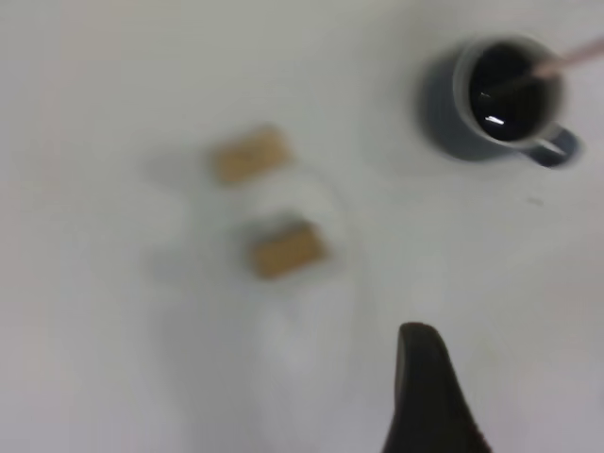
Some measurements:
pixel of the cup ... (444, 113)
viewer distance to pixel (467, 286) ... 0.526 m
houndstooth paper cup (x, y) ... No houndstooth paper cup in view
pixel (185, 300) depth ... 0.511 m
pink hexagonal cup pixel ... No pink hexagonal cup in view
